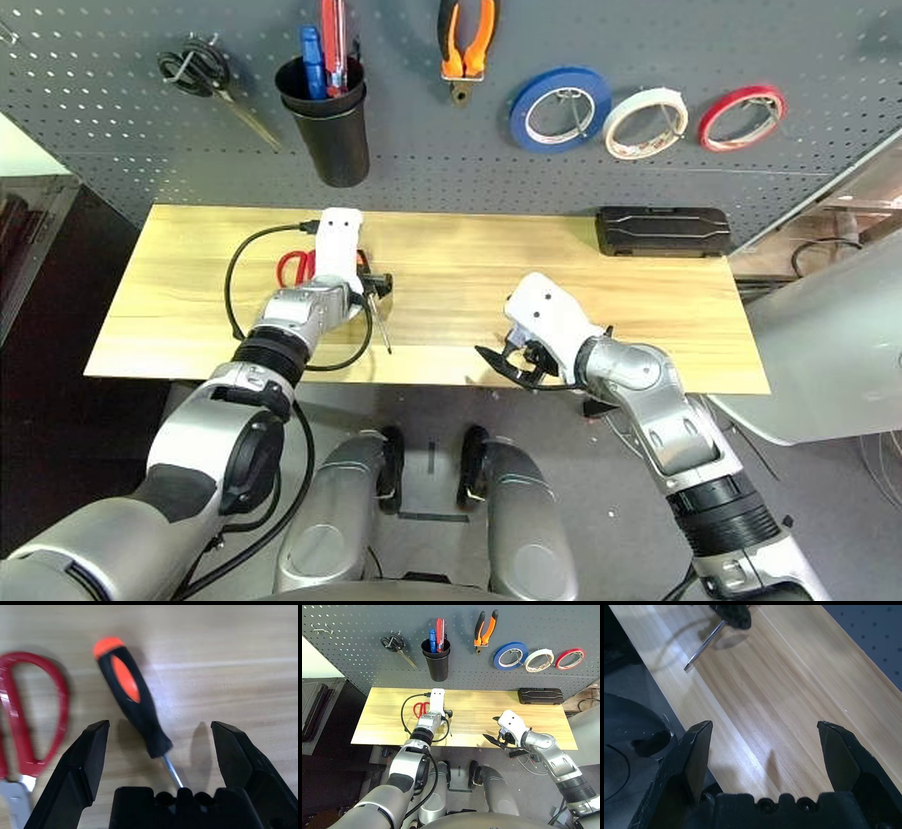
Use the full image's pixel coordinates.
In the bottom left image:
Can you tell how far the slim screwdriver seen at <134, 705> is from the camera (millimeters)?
Roughly 116 mm from the viewpoint.
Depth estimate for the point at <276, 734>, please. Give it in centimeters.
14.0 cm, roughly.
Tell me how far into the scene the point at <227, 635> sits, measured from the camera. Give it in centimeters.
That's 13.6 cm.
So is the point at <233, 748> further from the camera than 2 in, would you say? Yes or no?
Yes.
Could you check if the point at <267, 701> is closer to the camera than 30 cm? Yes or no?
Yes.
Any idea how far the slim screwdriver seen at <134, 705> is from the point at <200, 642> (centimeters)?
Roughly 7.0 cm.
